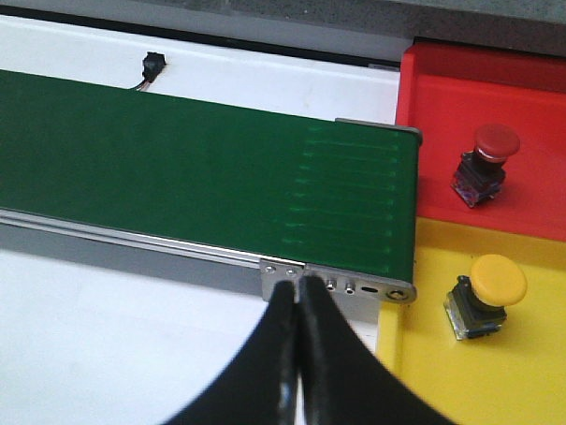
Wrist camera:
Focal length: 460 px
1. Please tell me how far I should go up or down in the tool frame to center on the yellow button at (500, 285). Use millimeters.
Down by 100 mm
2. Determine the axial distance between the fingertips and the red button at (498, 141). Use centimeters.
~28.4 cm
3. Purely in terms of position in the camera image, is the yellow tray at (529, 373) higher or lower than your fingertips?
Lower
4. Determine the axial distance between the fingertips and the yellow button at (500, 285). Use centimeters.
~17.5 cm
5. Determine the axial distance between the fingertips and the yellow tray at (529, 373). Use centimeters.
~18.4 cm
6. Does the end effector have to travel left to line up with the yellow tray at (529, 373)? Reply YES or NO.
NO
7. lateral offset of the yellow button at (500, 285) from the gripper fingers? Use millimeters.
Right by 134 mm
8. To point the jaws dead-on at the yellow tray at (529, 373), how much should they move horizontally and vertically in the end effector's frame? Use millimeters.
Right by 171 mm; down by 183 mm
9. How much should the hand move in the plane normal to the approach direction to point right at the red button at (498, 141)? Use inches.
Right by 6.5 in; down by 1.1 in
